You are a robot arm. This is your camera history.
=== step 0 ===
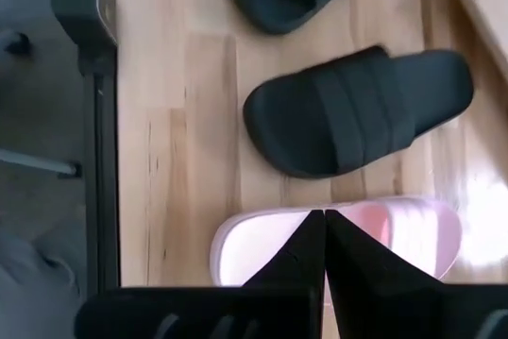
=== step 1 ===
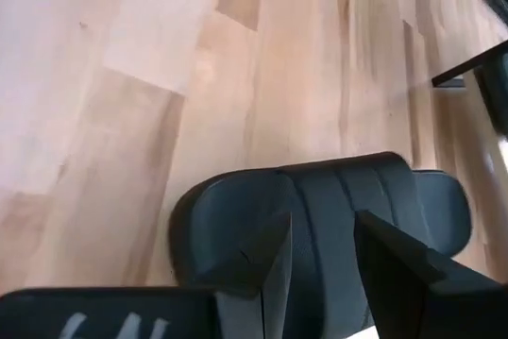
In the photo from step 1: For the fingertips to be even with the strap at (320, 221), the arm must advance 1.4 inches.
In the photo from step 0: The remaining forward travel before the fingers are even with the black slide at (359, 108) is 6.4 inches.
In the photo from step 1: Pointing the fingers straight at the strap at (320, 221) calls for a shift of 0.0 inches left and 0.8 inches down.
